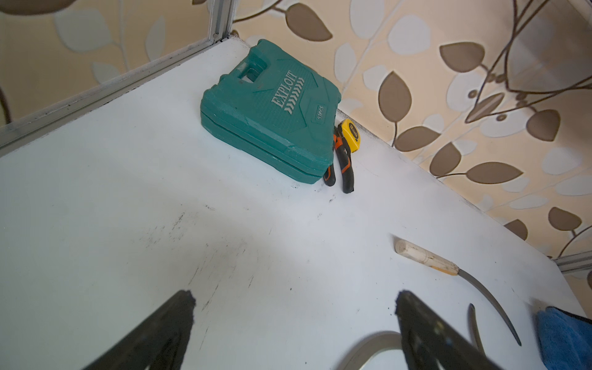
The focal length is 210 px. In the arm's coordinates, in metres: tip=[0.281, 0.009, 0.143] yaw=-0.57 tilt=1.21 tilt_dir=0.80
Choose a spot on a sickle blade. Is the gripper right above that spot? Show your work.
Sickle blade: pixel (371, 346)
Spot straight below the gripper: (226, 333)
Gap right in the image ≈ 0.166 m
Gap up in the image ≈ -0.005 m
Image right, in the arm's axes = (cos(yaw), sin(yaw)) = (cos(-0.57), sin(-0.57)) = (0.842, -0.540)
Image up, in the arm's axes = (-sin(yaw), cos(yaw)) = (0.540, 0.842)
Move = gap right × image right + gap up × image up = 0.166 × (0.842, -0.540) + (-0.005) × (0.540, 0.842) = (0.137, -0.094) m
Goal = tip + move = (0.281, 0.009) + (0.137, -0.094) = (0.418, -0.085) m
Length of the move = √(0.137² + (-0.094)²) = 0.166 m
Lined up (within 0.02 m)? 0.166 ≥ 0.02, so no
